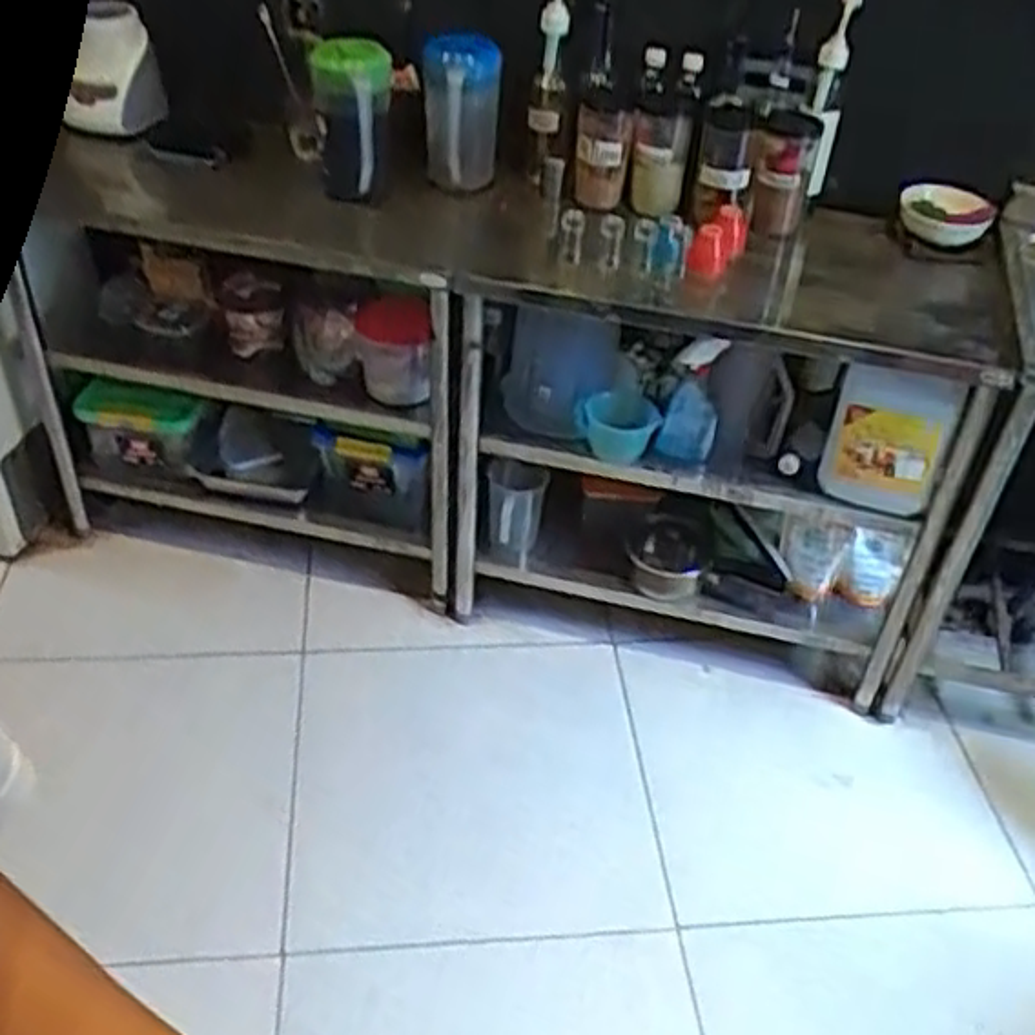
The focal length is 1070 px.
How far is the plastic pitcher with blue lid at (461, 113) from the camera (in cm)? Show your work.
Opposite edges: (459, 31), (459, 193)
True size ≈ 24.4 cm
Size in the image = 193 - 31 = 162 px
Depth = focal length · true size / size in the image = 1070 · 24.4 / 162 = 161.2 cm
